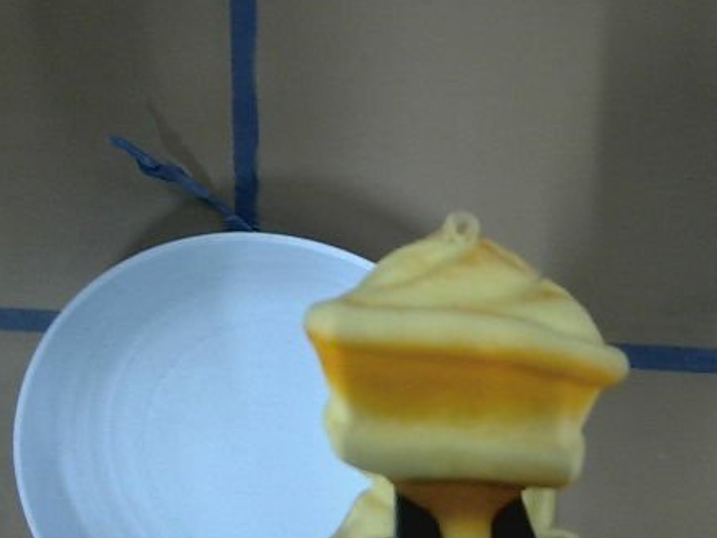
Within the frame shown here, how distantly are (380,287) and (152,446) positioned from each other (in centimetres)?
21.9

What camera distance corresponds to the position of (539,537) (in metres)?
0.133

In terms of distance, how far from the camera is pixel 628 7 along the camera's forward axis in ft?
0.843

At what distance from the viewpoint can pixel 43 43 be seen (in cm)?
29.3

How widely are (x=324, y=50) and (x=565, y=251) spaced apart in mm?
116

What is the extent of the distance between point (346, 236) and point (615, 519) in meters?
0.157

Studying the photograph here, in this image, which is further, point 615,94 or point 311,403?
point 311,403

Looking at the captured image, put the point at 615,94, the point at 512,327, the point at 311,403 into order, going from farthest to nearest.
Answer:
the point at 311,403, the point at 615,94, the point at 512,327

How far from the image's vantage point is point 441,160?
0.282 m

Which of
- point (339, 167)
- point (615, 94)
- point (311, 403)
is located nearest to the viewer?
point (615, 94)

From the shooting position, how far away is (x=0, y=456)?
1.143 ft

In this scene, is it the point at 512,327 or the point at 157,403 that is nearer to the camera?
the point at 512,327

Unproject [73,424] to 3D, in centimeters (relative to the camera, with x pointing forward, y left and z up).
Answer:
(32.1, 11.5, -6.3)

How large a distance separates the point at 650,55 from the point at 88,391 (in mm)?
251

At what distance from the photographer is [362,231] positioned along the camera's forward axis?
0.294 meters

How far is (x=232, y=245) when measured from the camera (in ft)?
0.917

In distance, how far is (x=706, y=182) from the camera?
269 millimetres

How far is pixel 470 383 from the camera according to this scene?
0.439ft

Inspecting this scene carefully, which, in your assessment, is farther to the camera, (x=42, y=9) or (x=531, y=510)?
(x=42, y=9)

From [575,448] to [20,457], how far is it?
0.245m

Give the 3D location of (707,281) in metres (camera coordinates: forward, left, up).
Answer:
(0.278, -0.129, -0.005)

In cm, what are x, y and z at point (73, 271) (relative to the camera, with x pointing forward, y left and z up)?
(31.8, 11.5, -0.1)

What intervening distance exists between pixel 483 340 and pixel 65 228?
0.230 m
